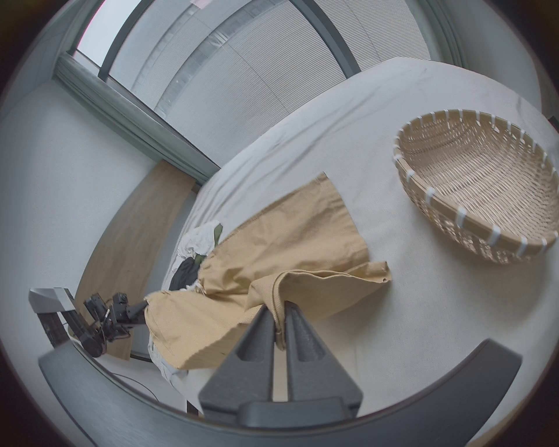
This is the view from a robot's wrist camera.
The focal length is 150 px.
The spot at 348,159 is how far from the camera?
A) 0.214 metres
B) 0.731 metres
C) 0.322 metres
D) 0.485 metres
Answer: C
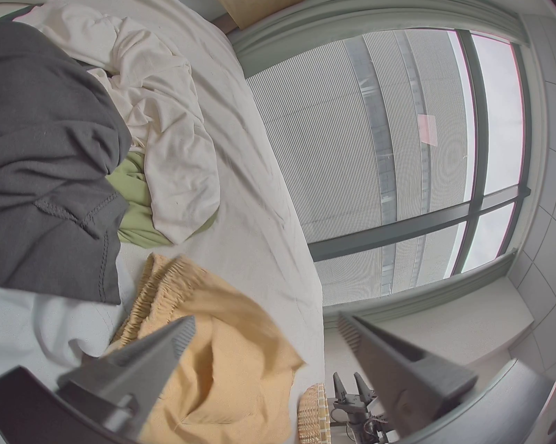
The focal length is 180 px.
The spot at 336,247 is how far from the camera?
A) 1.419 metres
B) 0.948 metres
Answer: A
